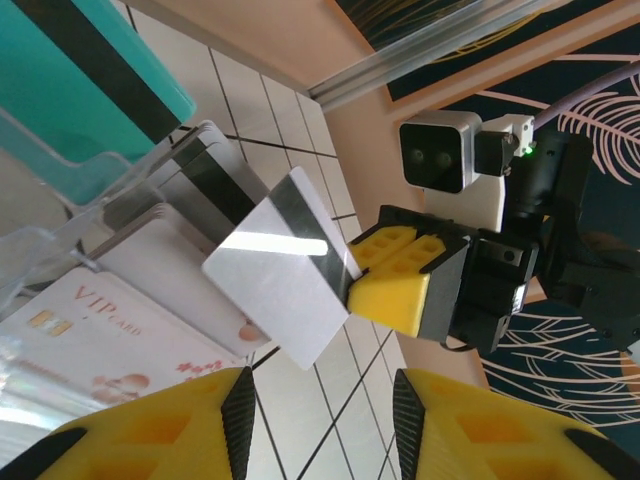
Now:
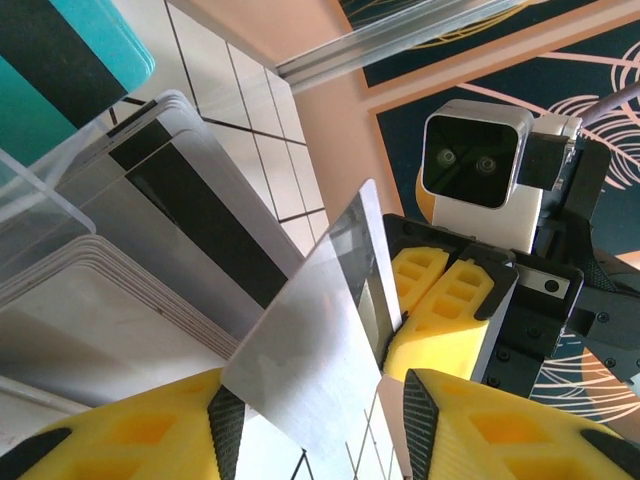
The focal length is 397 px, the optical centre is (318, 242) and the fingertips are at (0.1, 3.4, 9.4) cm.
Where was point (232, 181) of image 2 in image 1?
[242, 174]
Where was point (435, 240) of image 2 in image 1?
[415, 222]
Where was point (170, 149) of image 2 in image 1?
[206, 154]
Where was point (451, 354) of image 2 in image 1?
[399, 298]
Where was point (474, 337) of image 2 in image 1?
[417, 285]
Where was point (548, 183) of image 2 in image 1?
[498, 170]
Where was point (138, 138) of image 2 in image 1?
[188, 148]
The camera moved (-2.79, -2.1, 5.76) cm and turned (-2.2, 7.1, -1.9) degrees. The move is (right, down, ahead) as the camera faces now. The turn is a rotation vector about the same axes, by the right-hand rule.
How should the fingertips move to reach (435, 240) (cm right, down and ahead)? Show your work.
Same point in image 1: (415, 222)
Lens distortion: small
Corrected for the turn = (415, 222) rotated by (2.2, -7.1, 1.9) degrees = (365, 210)
Shift in x = 365 - 435 = -70 px
Pixels from centre = 365 - 318 = 47 px
Depth = (focal length * move right - pixels from centre * move ahead) / shift = (397 * (-2.79) - 47 * 5.76) / (-70) = (-1107.63 - 270.72) / (-70) = -1378.35 / (-70) = 19.7 cm
Right of the camera = (x - centre x) * depth / focal length = (435 - 318) * 19.7 / 397 = 5.8 cm
Down from the camera = (y - centre y) * depth / focal length = (240 - 242) * 19.7 / 397 = -0.1 cm
Offset = (right, down, depth) - fingertips = (5.8, -0.1, 19.7) - (0.1, 3.4, 9.4) = (5.7, -3.5, 10.3) cm
If I closed now, would that point be between the fingertips? no
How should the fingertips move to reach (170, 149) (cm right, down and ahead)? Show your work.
Same point in image 1: (206, 154)
Lens distortion: small
Corrected for the turn = (206, 154) rotated by (2.2, -7.1, 1.9) degrees = (153, 129)
Shift in y = 129 - 149 = -20 px
Pixels from centre = 129 - 242 = -113 px
Depth = (focal length * move down - pixels from centre * move ahead) / shift = (397 * (-2.1) - (-113) * 5.76) / (-20) = (-833.7 - (-650.88)) / (-20) = -182.82 / (-20) = 9.1 cm
Right of the camera = (x - centre x) * depth / focal length = (170 - 318) * 9.1 / 397 = -3.4 cm
Down from the camera = (y - centre y) * depth / focal length = (149 - 242) * 9.1 / 397 = -2.1 cm
Offset = (right, down, depth) - fingertips = (-3.4, -2.1, 9.1) - (0.1, 3.4, 9.4) = (-3.5, -5.5, -0.3) cm
If I closed now, would that point be between the fingertips? no
